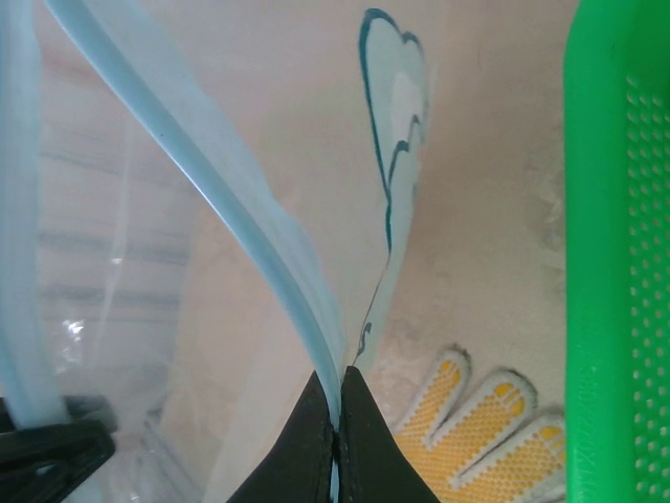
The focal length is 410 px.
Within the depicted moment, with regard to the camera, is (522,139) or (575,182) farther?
(522,139)

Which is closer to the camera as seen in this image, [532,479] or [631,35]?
[631,35]

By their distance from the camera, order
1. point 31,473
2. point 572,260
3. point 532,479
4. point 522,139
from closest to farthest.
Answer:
point 31,473 → point 572,260 → point 532,479 → point 522,139

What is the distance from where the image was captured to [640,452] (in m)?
0.140

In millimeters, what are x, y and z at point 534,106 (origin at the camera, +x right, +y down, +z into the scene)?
(129, -91, 262)

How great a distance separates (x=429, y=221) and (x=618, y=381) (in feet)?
0.612

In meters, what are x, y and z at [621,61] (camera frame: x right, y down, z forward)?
(0.107, -0.069, 0.151)

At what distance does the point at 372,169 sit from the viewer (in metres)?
0.359

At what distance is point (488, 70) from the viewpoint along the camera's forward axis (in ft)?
0.949

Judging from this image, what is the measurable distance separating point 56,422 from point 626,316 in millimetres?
192

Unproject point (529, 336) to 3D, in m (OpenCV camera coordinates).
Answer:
(0.118, 0.053, 0.247)

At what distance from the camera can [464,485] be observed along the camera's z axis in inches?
10.17

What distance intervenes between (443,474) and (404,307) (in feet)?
0.376

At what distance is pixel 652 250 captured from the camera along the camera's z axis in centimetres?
15.6

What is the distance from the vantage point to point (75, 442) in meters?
0.127

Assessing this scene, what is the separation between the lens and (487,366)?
26.3 centimetres

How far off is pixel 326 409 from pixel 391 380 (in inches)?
10.17

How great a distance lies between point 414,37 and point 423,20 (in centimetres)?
1.4

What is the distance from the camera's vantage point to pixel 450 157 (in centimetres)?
30.3

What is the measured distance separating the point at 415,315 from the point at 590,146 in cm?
18.5

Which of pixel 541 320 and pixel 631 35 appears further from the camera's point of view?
pixel 541 320

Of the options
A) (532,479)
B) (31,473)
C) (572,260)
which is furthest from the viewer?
(532,479)

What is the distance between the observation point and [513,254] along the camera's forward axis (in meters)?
0.260
